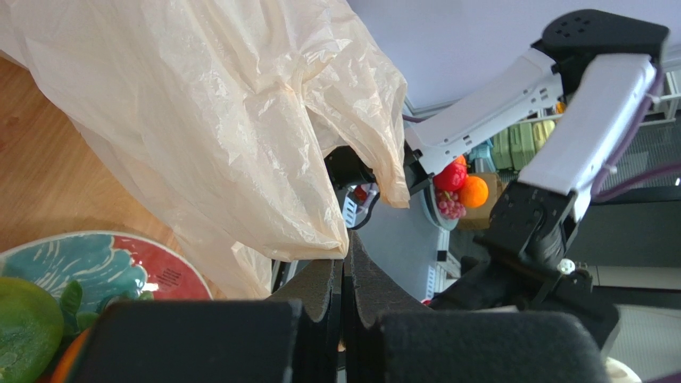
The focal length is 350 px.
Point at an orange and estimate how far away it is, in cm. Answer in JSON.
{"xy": [474, 192], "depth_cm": 81.5}
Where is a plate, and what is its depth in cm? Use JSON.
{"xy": [121, 265], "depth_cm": 28.0}
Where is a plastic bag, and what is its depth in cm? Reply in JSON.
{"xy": [214, 91], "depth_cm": 10.9}
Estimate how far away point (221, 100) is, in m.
0.110
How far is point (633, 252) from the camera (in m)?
3.770
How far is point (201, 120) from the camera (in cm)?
10.7
